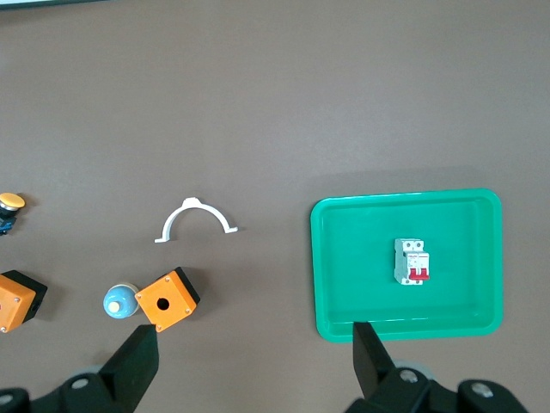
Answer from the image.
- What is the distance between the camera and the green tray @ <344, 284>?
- Somewhere near 0.620 m.
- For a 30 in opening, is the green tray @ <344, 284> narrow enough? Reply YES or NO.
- YES
